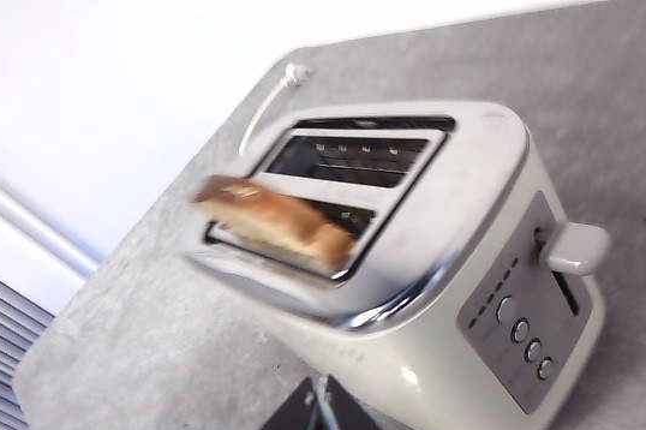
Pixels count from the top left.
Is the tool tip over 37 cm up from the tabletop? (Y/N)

N.

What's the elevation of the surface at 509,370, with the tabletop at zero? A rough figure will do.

9 cm.

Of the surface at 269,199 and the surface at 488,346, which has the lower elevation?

The surface at 488,346.

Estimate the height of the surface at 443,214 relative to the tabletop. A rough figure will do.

18 cm.

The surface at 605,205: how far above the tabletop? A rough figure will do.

0 cm.

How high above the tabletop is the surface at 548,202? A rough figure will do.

14 cm.

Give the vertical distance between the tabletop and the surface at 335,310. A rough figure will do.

18 cm.

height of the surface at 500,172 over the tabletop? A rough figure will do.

18 cm.

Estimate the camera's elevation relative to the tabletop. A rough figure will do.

35 cm.

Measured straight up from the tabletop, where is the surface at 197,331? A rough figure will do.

0 cm.

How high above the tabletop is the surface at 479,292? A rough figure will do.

15 cm.

